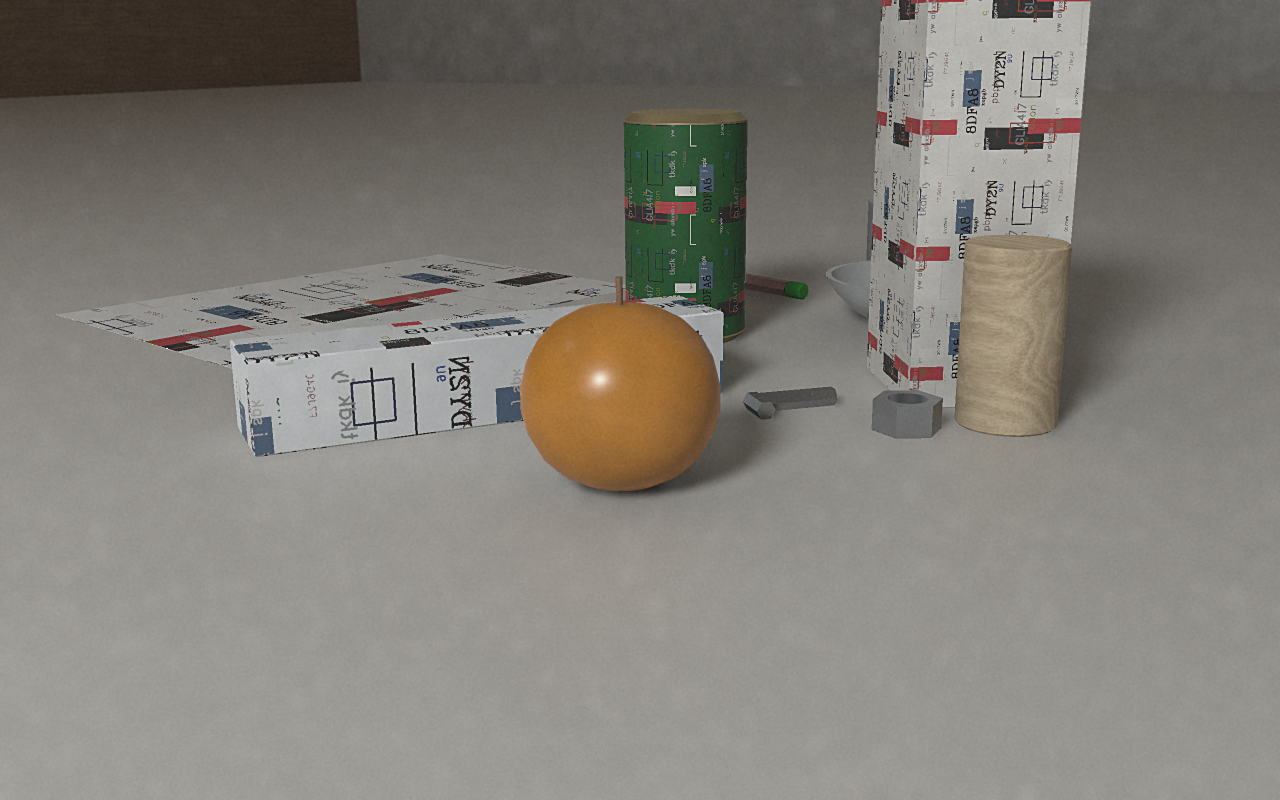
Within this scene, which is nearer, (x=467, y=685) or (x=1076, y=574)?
(x=467, y=685)

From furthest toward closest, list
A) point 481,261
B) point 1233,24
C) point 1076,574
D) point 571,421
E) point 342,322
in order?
point 1233,24 > point 481,261 > point 342,322 > point 571,421 > point 1076,574

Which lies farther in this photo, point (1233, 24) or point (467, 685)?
point (1233, 24)

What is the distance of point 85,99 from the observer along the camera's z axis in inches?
149.43

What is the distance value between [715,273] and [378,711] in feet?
1.328

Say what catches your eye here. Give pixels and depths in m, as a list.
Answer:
- nut (907, 414): 0.530 m
- box (402, 376): 0.533 m

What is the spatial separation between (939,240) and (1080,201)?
80.4 cm

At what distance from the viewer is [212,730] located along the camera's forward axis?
312 millimetres

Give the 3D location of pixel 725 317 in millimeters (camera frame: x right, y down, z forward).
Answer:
(46, -44, 694)

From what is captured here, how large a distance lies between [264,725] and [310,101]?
3.455 meters

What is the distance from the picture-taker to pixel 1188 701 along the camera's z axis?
321 millimetres

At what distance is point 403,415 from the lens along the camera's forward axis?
53.8 cm

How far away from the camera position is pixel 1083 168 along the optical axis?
5.253 ft

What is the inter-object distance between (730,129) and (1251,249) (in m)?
0.532

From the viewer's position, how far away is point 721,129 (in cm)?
66.5

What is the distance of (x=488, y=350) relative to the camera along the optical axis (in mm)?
547

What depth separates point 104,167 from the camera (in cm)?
172.1

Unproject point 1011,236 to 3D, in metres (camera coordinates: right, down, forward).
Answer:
(0.157, -0.069, 0.547)
